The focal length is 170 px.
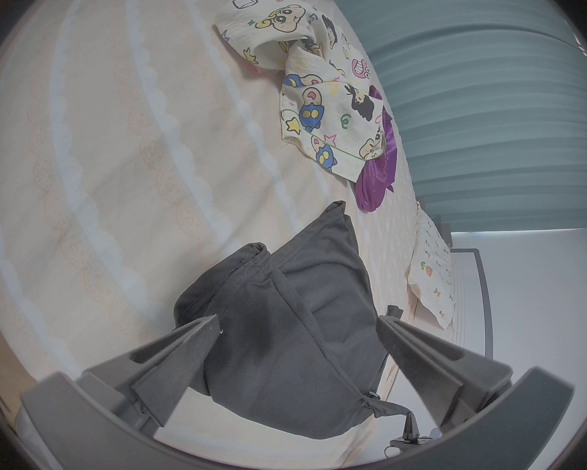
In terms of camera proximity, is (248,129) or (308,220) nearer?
(248,129)

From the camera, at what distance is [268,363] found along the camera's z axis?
0.466 feet

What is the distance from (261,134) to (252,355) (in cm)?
21.4

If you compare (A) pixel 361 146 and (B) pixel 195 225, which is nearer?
(B) pixel 195 225

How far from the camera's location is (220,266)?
12.8 centimetres

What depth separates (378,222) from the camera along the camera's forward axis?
1.262ft

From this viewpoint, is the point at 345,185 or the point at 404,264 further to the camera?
the point at 404,264

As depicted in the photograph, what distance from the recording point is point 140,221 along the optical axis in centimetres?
9.1

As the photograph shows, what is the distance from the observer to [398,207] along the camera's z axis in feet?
1.837

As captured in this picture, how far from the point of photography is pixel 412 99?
35.12 inches

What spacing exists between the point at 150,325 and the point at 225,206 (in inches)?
4.19

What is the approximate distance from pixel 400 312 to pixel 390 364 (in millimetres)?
253

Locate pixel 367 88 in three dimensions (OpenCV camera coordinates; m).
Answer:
(0.129, -0.261, 0.232)

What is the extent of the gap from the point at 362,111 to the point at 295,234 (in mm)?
200

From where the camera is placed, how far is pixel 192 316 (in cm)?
10.7

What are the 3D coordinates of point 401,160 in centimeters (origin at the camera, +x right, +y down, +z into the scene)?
(54.2, -37.6, 74.0)

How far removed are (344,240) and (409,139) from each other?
1415 millimetres

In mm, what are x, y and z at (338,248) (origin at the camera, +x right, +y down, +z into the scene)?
(60, 18, 225)

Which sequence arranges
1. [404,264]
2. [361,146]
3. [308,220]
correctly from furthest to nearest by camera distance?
[404,264] → [361,146] → [308,220]

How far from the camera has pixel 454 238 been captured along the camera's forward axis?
3.645 feet

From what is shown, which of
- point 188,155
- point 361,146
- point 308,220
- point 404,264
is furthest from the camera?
point 404,264

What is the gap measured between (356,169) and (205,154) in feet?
0.711

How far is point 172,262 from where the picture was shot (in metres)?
0.106
